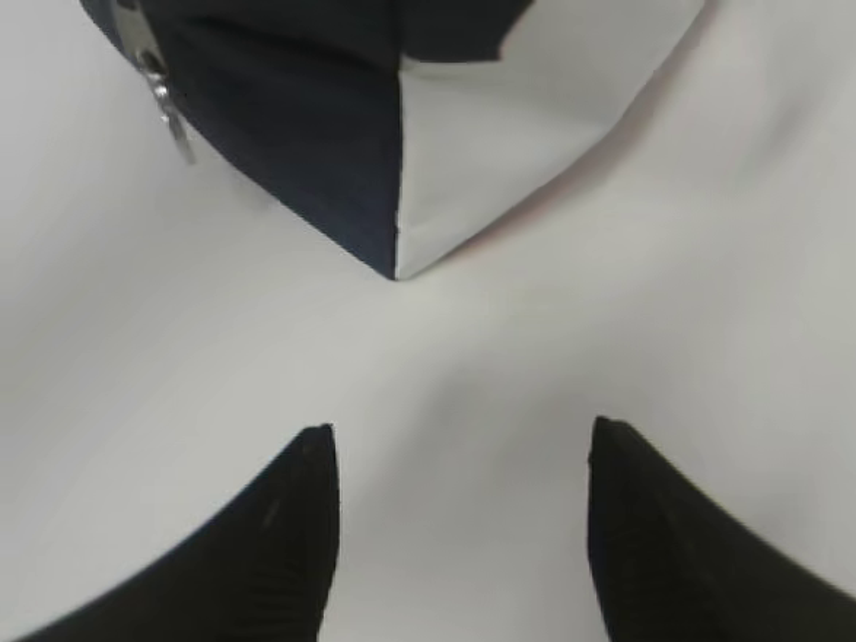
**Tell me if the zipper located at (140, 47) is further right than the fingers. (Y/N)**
N

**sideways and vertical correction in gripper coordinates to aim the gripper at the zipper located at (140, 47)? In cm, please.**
Move 7.0 centimetres to the left and 6.3 centimetres up.

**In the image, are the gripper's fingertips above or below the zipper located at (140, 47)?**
The gripper's fingertips appear below the zipper located at (140, 47) in the image.

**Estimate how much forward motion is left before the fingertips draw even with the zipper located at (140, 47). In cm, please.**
7.4 centimetres in the pointing direction.

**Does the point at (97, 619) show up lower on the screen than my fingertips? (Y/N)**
Y.

